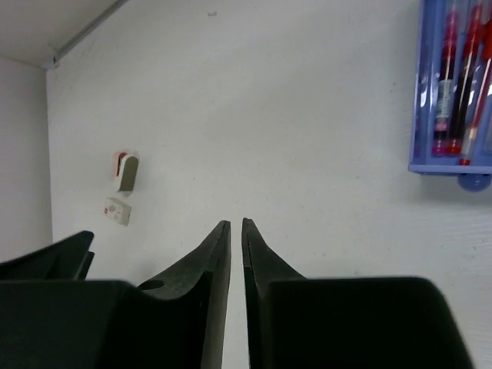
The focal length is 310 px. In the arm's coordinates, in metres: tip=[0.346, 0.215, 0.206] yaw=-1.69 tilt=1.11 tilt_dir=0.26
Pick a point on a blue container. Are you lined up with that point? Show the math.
Blue container: pixel (431, 34)
Where the gripper would land if lowered straight down: (353, 221)
Offset right in the image ≈ 0.078 m
Offset up in the image ≈ 0.152 m
Image right, in the arm's axes = (cos(yaw), sin(yaw)) = (cos(-1.69), sin(-1.69)) = (-0.119, -0.993)
Image up, in the arm's axes = (-sin(yaw), cos(yaw)) = (0.993, -0.119)
Move = offset right × image right + offset up × image up = 0.078 × (-0.119, -0.993) + 0.152 × (0.993, -0.119) = (0.142, -0.096) m
New position = tip + move = (0.346, 0.215) + (0.142, -0.096) = (0.488, 0.119) m
Length of the move = √(0.142² + (-0.096)²) = 0.171 m
Lined up (within 0.02 m)? 0.171 ≥ 0.02, so no
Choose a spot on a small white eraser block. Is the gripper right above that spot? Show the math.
Small white eraser block: pixel (117, 211)
Where the gripper would land if lowered straight down: (353, 221)
Offset right in the image ≈ -0.373 m
Offset up in the image ≈ 0.020 m
Image right, in the arm's axes = (cos(yaw), sin(yaw)) = (cos(-1.69), sin(-1.69)) = (-0.119, -0.993)
Image up, in the arm's axes = (-sin(yaw), cos(yaw)) = (0.993, -0.119)
Move = offset right × image right + offset up × image up = -0.373 × (-0.119, -0.993) + 0.020 × (0.993, -0.119) = (0.064, 0.368) m
New position = tip + move = (0.346, 0.215) + (0.064, 0.368) = (0.410, 0.583) m
Length of the move = √(0.064² + 0.368²) = 0.374 m
Lined up (within 0.02 m)? 0.374 ≥ 0.02, so no
